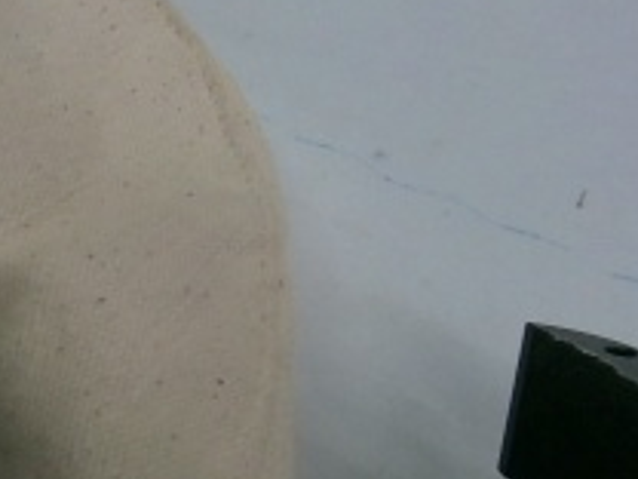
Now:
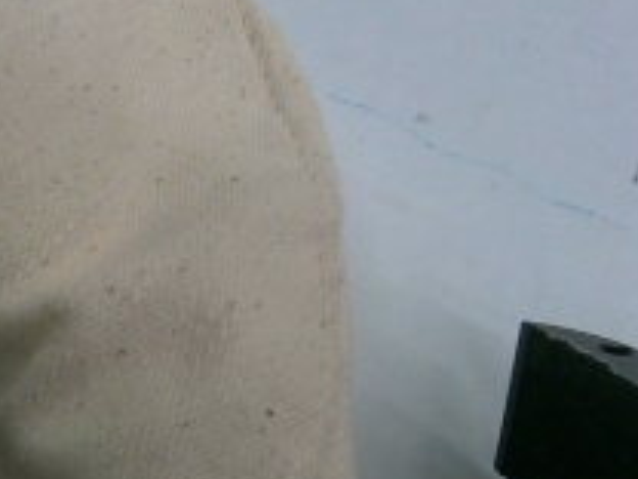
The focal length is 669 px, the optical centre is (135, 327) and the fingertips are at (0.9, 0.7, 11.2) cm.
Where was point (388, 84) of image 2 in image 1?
[348, 126]
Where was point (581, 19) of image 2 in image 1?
[525, 64]
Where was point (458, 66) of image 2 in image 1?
[413, 108]
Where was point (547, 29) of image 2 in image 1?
[494, 73]
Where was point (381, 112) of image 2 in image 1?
[343, 150]
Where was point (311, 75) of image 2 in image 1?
[263, 119]
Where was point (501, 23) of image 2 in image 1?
[452, 69]
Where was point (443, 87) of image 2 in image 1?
[398, 128]
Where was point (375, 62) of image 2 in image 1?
[337, 107]
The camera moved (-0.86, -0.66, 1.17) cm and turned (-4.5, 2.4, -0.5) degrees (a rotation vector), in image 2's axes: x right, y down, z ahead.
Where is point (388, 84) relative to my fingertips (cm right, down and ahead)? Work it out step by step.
Same point in image 1: (348, 126)
Lens distortion: small
With the camera's turn undone = (348, 126) rotated by (4.5, -2.4, 0.5) degrees = (325, 72)
Disparity in x = 325 - 388 = -63 px
Pixels from centre = 325 - 135 = 190 px
Depth = (focal length * move right - pixels from centre * move ahead) / disparity = (669 * (-0.86) - 190 * 1.17) / (-63) = (-575.34 - 222.3) / (-63) = -797.64 / (-63) = 12.7 cm
Right of the camera = (x - centre x) * depth / focal length = (388 - 135) * 12.7 / 669 = 4.8 cm
Down from the camera = (y - centre y) * depth / focal length = (84 - 327) * 12.7 / 669 = -4.6 cm
From the fingertips = (right, down, depth) - fingertips = (4.8, -4.6, 12.7) - (0.9, 0.7, 11.2) = (3.9, -5.3, 1.5) cm
Between the fingers? no
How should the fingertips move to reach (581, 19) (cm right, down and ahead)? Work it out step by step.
Same point in image 1: (525, 64)
Lens distortion: small
With the camera's turn undone = (525, 64) rotated by (4.5, -2.4, 0.5) degrees = (503, 12)
Disparity in x = 503 - 581 = -78 px
Pixels from centre = 503 - 135 = 368 px
Depth = (focal length * move right - pixels from centre * move ahead) / disparity = (669 * (-0.86) - 368 * 1.17) / (-78) = (-575.34 - 430.56) / (-78) = -1005.9 / (-78) = 12.9 cm
Right of the camera = (x - centre x) * depth / focal length = (581 - 135) * 12.9 / 669 = 8.6 cm
Down from the camera = (y - centre y) * depth / focal length = (19 - 327) * 12.9 / 669 = -5.9 cm
From the fingertips = (right, down, depth) - fingertips = (8.6, -5.9, 12.9) - (0.9, 0.7, 11.2) = (7.7, -6.6, 1.7) cm
Between the fingers? no
